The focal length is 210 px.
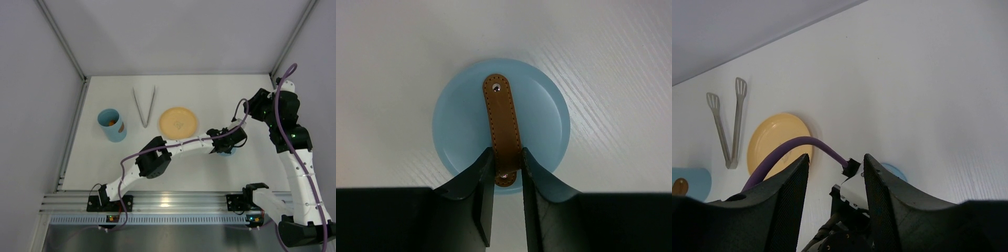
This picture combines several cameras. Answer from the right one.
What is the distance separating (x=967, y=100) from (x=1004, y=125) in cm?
7.5

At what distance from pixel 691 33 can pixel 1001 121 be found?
2.657 feet

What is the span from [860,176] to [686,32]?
68.1cm

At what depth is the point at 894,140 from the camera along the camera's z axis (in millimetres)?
430

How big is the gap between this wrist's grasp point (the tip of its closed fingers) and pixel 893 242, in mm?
85

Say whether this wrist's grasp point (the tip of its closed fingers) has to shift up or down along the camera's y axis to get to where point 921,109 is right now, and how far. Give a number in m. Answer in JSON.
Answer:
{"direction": "up", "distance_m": 0.058}

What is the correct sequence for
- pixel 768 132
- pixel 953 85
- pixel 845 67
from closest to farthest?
pixel 953 85
pixel 845 67
pixel 768 132

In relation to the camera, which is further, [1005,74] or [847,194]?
[1005,74]

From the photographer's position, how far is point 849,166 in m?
0.248

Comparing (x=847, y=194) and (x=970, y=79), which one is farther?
(x=970, y=79)

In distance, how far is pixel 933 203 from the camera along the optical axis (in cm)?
6.5

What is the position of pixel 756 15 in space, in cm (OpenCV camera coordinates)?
(-23.5, -31.4, 57.2)

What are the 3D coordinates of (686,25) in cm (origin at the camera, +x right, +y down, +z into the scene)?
(-43.3, -28.7, 57.3)

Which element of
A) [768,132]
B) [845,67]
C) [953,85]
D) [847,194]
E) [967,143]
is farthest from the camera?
[768,132]

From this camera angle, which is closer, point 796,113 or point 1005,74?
point 1005,74

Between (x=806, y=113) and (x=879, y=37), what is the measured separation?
261mm

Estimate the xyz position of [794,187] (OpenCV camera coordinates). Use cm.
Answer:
(-2.2, 2.8, 9.8)

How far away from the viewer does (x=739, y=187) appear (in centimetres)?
56.2

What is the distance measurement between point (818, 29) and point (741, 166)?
44.5cm

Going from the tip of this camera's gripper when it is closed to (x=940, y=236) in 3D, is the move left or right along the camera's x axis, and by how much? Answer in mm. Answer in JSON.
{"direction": "right", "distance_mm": 25}

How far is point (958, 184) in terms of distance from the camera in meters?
0.367

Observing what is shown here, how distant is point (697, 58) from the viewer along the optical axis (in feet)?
2.297

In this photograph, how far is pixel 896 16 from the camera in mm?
497

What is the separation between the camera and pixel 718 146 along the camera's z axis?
63.0cm

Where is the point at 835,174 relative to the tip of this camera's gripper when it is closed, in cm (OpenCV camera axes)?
(-0.6, 8.5, 31.3)

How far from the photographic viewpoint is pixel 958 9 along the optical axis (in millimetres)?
442

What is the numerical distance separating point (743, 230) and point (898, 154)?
39.5cm
